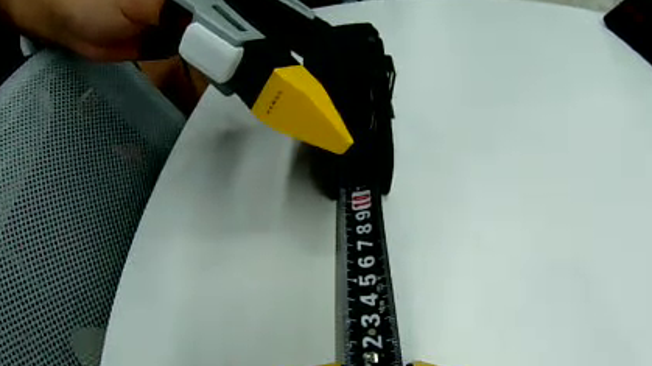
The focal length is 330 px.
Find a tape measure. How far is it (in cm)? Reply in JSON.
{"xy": [369, 355], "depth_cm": 11.5}
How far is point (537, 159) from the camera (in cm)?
20.6
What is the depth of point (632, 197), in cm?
18.0
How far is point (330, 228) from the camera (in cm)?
18.4
